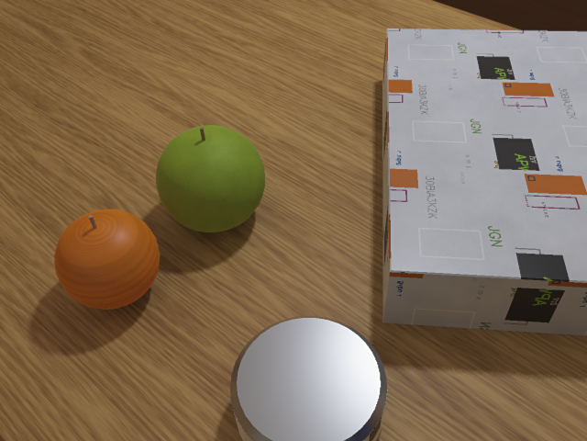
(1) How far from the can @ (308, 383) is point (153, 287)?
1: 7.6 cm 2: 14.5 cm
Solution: 2
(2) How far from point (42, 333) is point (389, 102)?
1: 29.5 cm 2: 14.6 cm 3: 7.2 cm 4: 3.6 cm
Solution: 1
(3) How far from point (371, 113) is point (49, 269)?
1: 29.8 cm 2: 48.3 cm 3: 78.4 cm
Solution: 1
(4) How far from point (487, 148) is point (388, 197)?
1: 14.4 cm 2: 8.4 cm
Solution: 2
